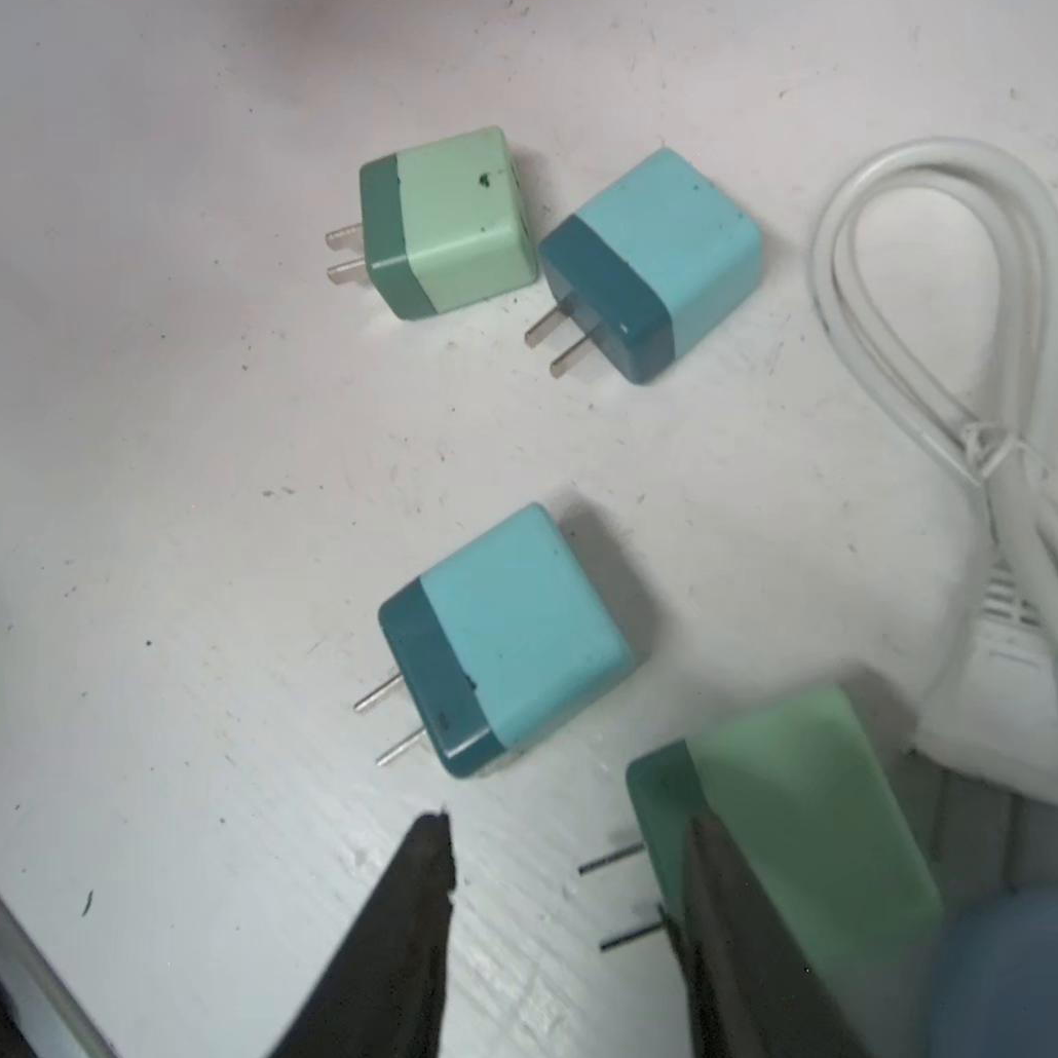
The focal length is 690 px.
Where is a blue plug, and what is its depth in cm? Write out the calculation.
Position in the image: (655, 258)
Endpoints: (581, 208), (691, 346)
Size in the image = √((691 - 581)² + (346 - 208)²) = 176 px
True size ≈ 4.4 cm
Distance = focal length · true size / size in the image = 690 · 4.4 / 176 = 17.3 cm
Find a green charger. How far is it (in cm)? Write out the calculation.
Position in the image: (443, 244)
Endpoints: (353, 250), (523, 204)
Size in the image = √((523 - 353)² + (250 - 204)²) = 176 px
True size ≈ 4.9 cm
Distance = focal length · true size / size in the image = 690 · 4.9 / 176 = 19.2 cm
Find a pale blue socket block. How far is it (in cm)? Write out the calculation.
Position in the image: (525, 621)
Endpoints: (472, 543), (573, 710)
Size in the image = √((573 - 472)² + (710 - 543)²) = 195 px
True size ≈ 4.0 cm
Distance = focal length · true size / size in the image = 690 · 4.0 / 195 = 14.2 cm
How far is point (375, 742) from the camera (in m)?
0.17
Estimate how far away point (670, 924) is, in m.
0.14
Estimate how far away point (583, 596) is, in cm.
14.9
